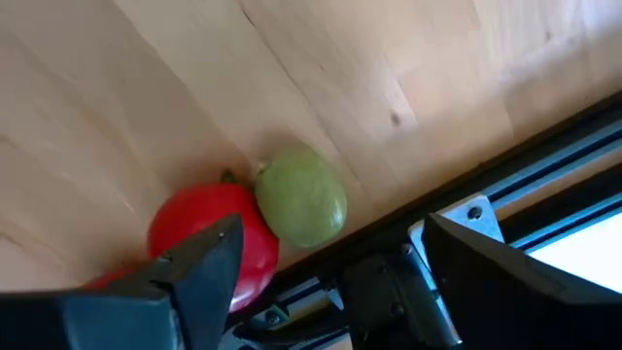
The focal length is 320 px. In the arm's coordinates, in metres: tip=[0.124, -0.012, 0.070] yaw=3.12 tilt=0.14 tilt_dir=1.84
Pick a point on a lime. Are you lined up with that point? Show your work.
Lime: at (302, 197)
Where the gripper would land: (326, 155)
Gap right in the picture ≈ -0.013 m
Gap up in the picture ≈ -0.013 m
Picture right, in the arm's axes = (cos(yaw), sin(yaw)) = (cos(3.12), sin(3.12)) = (-1.000, 0.022)
Picture up, in the arm's axes = (-sin(yaw), cos(yaw)) = (-0.022, -1.000)
Move = gap right · picture right + gap up · picture up = -0.013 · (-1.000, 0.022) + (-0.013) · (-0.022, -1.000) = (0.013, 0.013) m
Goal = tip + move = (0.124, -0.012) + (0.013, 0.013) = (0.137, 0.001) m
Length of the move = √(0.013² + 0.013²) = 0.018 m
Lined up (within 0.02 m)? 0.018 < 0.02, so yes
